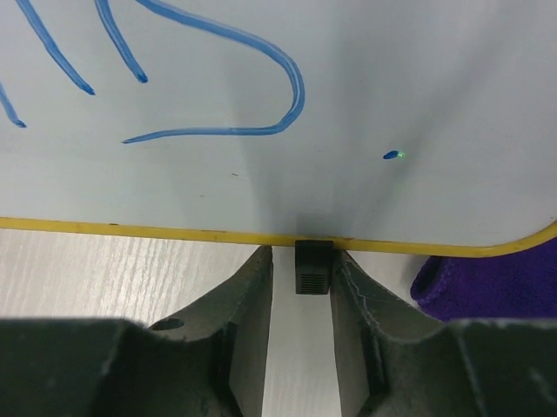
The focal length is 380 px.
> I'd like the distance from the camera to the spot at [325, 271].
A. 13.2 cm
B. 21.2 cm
A. 13.2 cm
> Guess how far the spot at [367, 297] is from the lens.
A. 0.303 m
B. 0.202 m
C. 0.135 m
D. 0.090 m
D. 0.090 m
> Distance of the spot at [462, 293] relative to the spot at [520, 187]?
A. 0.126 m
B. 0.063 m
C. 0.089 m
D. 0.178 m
B. 0.063 m
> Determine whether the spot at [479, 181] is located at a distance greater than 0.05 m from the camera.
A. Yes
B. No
A. Yes
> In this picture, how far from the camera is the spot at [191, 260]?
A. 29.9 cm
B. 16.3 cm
B. 16.3 cm
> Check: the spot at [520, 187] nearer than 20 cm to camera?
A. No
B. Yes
B. Yes
